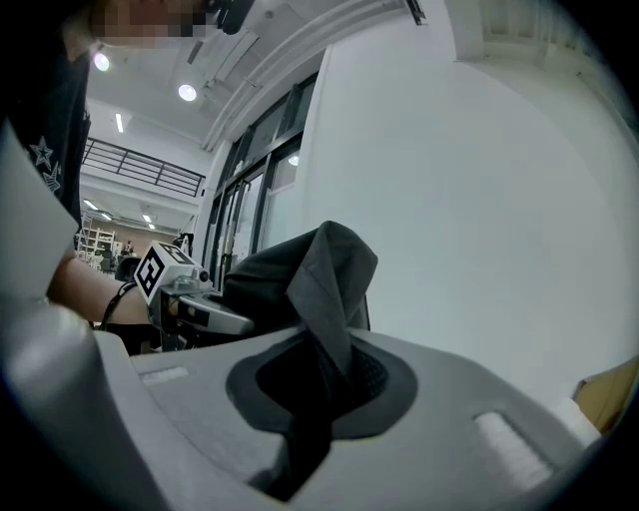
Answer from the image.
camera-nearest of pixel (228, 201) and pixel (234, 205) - Pixel (234, 205)
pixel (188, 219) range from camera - 4.23 m
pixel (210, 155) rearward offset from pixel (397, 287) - 3.40 m
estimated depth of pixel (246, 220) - 2.06 m
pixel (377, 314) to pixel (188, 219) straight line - 6.27 m
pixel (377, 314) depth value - 0.53 m
